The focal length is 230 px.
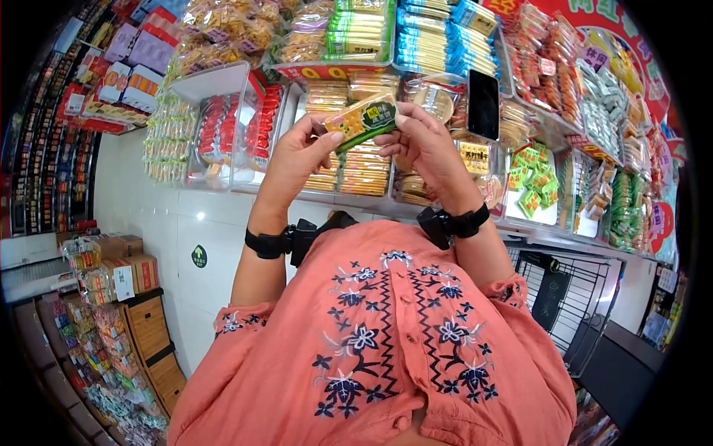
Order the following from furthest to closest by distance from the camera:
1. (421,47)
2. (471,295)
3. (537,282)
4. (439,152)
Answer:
(537,282) → (421,47) → (439,152) → (471,295)

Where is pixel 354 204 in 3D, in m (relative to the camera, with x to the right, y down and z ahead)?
(0.032, -0.047, 0.647)

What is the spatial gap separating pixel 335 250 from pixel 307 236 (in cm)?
5.2

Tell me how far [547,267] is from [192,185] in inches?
54.07

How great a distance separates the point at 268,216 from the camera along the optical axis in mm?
291

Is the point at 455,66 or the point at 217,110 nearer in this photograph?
the point at 455,66

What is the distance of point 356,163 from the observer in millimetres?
509

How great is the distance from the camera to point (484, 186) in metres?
0.437

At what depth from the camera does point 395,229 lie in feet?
1.150

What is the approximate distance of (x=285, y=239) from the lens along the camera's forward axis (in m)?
0.323

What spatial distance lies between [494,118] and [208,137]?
73.6cm

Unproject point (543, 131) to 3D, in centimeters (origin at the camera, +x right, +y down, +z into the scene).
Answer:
(63.5, -28.3, 47.2)

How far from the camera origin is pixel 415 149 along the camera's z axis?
0.318m

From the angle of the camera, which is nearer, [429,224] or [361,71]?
[429,224]

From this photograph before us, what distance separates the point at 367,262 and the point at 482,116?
0.362m

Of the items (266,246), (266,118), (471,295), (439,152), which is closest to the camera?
(471,295)

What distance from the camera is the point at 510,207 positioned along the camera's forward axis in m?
0.512

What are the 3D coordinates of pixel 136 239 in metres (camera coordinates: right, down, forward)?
(-2.039, 0.184, 1.554)

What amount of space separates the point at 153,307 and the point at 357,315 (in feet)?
7.322

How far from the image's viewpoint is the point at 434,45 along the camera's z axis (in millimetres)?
383

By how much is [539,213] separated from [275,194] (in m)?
0.706

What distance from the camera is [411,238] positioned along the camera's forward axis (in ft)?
1.148

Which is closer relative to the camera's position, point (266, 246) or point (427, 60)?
point (266, 246)
